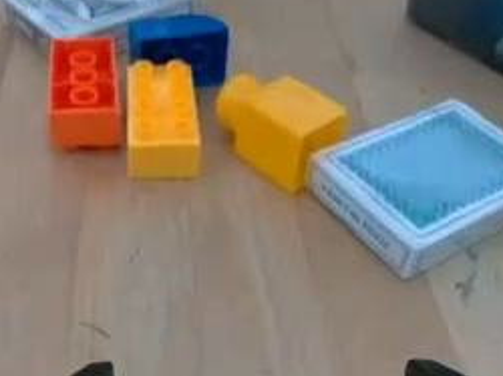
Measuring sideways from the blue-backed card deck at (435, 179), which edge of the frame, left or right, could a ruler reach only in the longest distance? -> Left
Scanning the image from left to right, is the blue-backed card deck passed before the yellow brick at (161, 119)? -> No
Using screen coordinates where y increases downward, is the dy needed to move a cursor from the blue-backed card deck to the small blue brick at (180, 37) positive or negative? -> Negative
